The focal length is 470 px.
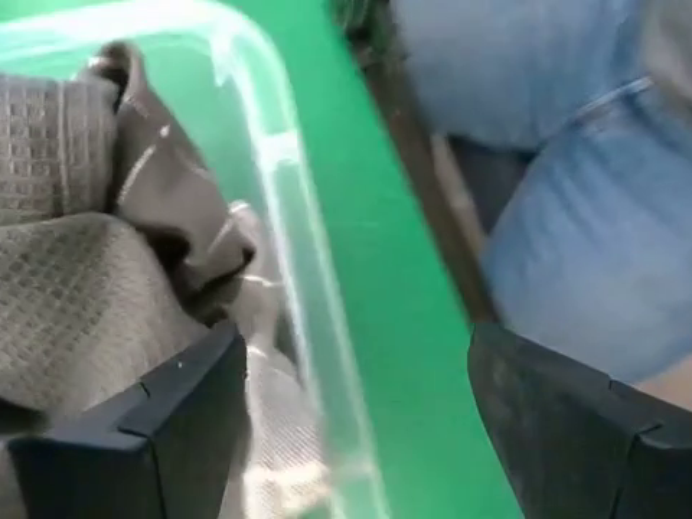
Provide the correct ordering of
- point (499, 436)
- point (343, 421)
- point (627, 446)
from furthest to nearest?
1. point (343, 421)
2. point (499, 436)
3. point (627, 446)

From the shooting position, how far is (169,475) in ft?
0.199

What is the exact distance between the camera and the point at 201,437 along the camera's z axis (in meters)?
0.073

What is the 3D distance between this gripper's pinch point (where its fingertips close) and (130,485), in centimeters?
6.5

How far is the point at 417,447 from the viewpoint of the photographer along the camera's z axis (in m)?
0.256

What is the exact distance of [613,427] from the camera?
0.063m

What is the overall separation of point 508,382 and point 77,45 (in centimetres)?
31.4

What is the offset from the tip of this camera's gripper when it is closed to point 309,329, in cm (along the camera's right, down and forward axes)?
(-2.3, 1.9, 15.3)

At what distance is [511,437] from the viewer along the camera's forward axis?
0.298 feet

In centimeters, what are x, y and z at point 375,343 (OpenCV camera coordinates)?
(1.6, 4.8, 26.5)

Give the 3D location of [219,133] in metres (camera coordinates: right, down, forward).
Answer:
(-0.078, -0.077, 0.282)

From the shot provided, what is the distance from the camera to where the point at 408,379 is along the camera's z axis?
26.3 cm

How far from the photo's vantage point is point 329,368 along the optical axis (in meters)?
0.259

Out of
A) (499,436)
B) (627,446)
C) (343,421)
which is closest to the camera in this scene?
(627,446)

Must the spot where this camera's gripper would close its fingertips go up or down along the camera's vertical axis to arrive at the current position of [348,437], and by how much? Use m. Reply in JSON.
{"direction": "down", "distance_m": 0.076}

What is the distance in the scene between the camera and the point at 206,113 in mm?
284

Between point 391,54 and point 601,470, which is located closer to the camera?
point 601,470

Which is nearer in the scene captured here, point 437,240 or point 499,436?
point 499,436

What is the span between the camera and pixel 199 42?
0.293 metres

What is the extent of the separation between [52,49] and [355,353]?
26.1cm

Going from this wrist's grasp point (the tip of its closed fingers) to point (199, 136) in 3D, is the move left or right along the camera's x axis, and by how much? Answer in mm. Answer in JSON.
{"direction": "left", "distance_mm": 92}

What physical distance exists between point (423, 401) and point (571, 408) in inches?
7.81

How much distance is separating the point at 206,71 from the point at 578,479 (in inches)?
11.53

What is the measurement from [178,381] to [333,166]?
8.95 inches

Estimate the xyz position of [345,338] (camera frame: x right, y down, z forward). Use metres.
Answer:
(-0.001, 0.044, 0.263)
